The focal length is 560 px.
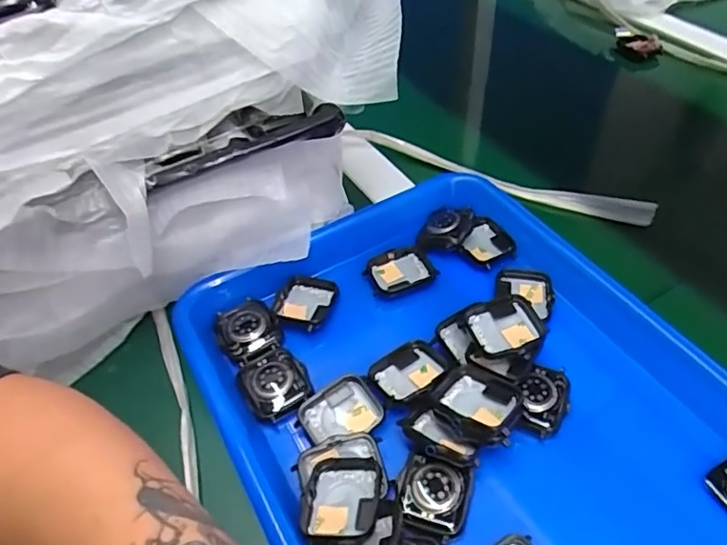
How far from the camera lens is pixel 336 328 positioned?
1.262ft

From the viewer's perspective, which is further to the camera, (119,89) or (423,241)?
(423,241)

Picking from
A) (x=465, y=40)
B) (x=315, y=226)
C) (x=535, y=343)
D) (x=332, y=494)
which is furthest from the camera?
(x=465, y=40)

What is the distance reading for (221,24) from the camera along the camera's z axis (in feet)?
1.013

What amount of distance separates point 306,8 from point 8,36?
142 millimetres

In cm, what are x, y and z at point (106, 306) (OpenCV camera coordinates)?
(-15.5, 2.1, 35.3)

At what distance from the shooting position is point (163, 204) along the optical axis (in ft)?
1.098

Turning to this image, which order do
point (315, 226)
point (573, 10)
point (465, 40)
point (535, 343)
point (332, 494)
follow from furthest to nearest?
point (465, 40) → point (573, 10) → point (315, 226) → point (535, 343) → point (332, 494)

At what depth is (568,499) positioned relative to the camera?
292 mm

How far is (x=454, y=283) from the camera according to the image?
1.288 ft

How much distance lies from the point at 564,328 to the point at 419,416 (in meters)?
0.111

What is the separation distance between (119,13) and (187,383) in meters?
0.209

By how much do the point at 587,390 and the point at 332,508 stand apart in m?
0.160

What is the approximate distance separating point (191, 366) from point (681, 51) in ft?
1.936

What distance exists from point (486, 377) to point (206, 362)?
0.174 metres

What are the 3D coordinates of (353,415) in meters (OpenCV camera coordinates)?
(-0.006, 0.084, 0.331)

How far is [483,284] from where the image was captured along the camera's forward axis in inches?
15.35

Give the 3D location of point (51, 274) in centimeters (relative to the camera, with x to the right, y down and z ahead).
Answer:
(-16.7, 0.1, 31.5)

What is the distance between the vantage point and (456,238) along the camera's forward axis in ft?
1.306

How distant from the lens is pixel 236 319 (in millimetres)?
379

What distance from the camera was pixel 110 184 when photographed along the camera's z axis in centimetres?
30.9

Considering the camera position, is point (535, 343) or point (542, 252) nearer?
point (535, 343)

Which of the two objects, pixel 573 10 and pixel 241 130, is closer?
pixel 241 130
